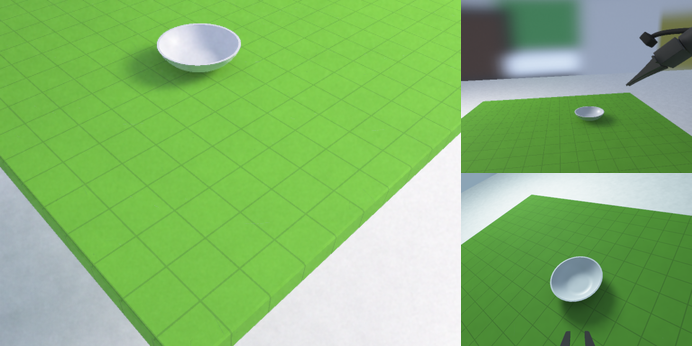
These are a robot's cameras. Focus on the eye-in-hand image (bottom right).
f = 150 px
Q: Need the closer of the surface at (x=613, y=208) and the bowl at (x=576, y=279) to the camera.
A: The bowl at (x=576, y=279).
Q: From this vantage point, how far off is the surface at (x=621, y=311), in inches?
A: Roughly 10.6 inches.
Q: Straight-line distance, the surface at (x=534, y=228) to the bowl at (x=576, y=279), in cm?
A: Roughly 28.5 centimeters.
